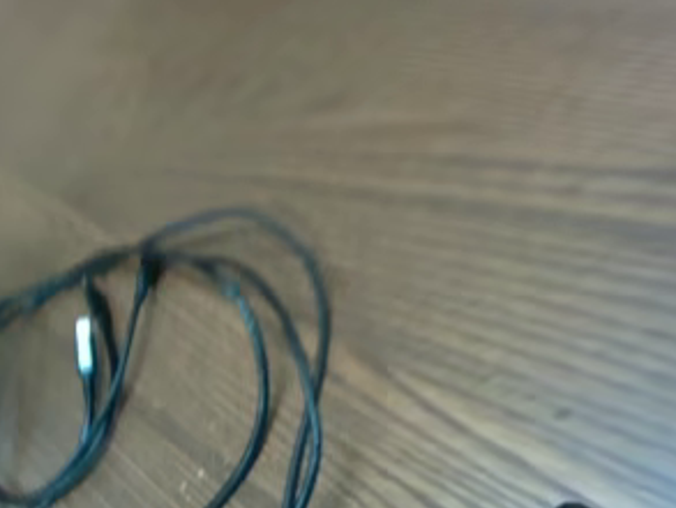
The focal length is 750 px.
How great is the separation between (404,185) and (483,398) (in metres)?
0.113

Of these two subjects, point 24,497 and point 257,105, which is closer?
point 24,497

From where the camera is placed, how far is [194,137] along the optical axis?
0.458 metres

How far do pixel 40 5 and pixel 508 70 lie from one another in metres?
0.480

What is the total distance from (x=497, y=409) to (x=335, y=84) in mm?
206

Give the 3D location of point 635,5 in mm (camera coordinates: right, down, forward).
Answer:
(129, -109, 350)

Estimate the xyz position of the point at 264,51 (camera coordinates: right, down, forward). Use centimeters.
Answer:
(-4.7, -12.5, 46.3)

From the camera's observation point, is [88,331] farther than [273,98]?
No

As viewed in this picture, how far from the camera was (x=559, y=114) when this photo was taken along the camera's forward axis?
34.2 centimetres

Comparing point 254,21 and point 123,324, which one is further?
point 254,21

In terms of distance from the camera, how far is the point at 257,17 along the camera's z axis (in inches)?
19.05

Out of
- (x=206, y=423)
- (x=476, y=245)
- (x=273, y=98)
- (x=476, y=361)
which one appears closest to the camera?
(x=476, y=361)

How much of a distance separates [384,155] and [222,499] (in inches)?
7.11

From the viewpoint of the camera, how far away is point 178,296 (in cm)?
39.9

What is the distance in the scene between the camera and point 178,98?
19.07 inches

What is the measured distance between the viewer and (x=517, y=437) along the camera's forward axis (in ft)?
0.932

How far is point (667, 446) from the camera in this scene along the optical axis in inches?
10.30

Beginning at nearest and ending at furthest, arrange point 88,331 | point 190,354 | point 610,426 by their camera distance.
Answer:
1. point 610,426
2. point 190,354
3. point 88,331

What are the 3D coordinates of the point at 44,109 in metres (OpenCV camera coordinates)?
(-0.231, -0.114, 0.566)

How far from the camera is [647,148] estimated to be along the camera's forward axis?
0.316 m

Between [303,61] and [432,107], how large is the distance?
0.101 m

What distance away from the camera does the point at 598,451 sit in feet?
0.887
